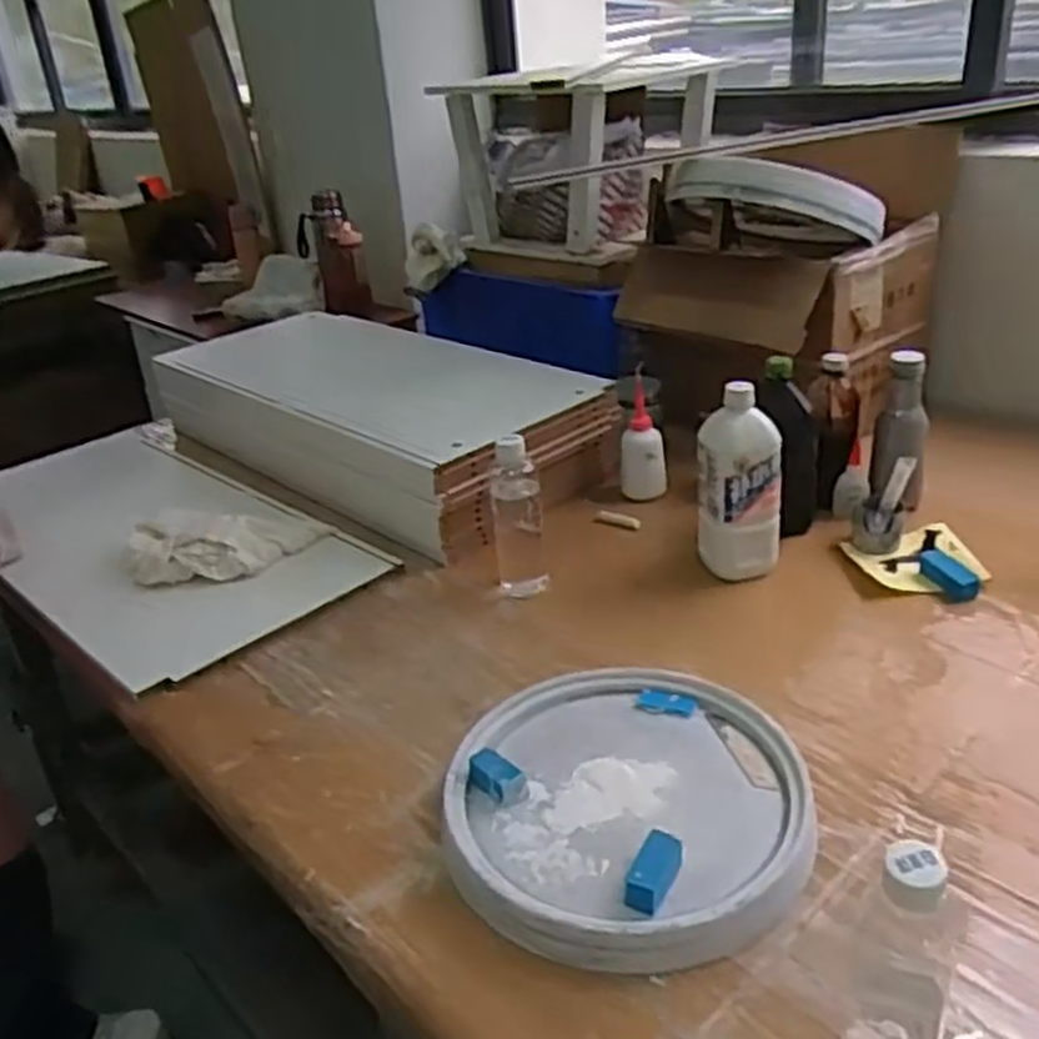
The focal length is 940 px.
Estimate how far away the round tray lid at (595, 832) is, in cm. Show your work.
Opposite edges: (441, 823), (818, 823)
Actual size: about 31.1 cm
Apparent size = 818 - 441 = 377 px
Depth = focal length * actual size / apparent size = 940 * 31.1 / 377 = 77.5 cm
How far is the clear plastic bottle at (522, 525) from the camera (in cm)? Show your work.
Opposite edges: (508, 435), (525, 598)
Actual size: about 19.1 cm
Apparent size = sqrt((525 - 508)^2 + (598 - 435)^2) = 164 px
Depth = focal length * actual size / apparent size = 940 * 19.1 / 164 = 109.5 cm
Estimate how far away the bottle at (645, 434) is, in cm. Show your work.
Opposite edges: (639, 365), (639, 502)
Actual size: about 18.5 cm
Apparent size = 502 - 365 = 137 px
Depth = focal length * actual size / apparent size = 940 * 18.5 / 137 = 126.9 cm
